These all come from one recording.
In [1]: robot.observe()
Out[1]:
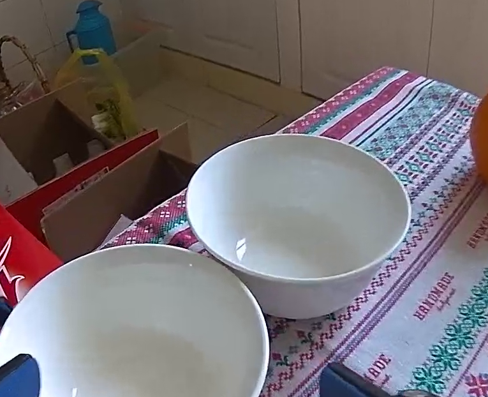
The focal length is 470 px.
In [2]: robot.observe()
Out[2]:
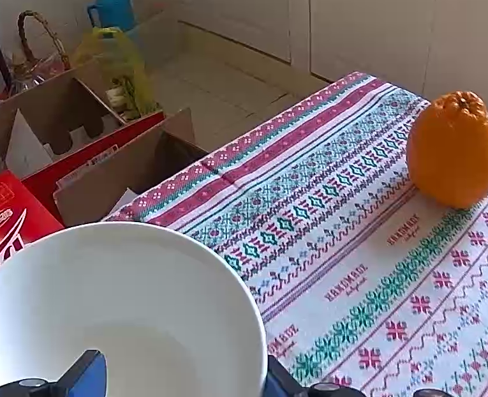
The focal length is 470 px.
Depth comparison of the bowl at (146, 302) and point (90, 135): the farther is point (90, 135).
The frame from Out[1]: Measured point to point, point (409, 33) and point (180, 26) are 84.9 cm apart.
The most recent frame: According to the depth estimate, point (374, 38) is 114.9 cm from the camera.
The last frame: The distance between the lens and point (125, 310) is 16.5 cm.
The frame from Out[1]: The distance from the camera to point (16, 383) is 10.8 cm.
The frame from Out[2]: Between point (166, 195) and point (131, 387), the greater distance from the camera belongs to point (166, 195).
